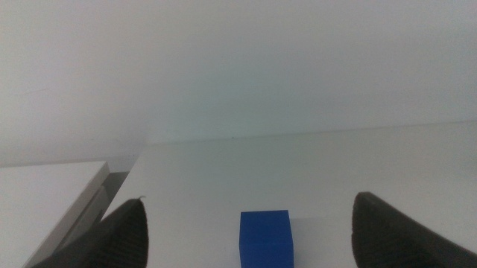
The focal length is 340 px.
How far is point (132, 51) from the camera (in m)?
0.58
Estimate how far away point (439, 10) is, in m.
0.55
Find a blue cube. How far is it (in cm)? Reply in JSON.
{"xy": [265, 244], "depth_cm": 31.5}
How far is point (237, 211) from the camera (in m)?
0.44
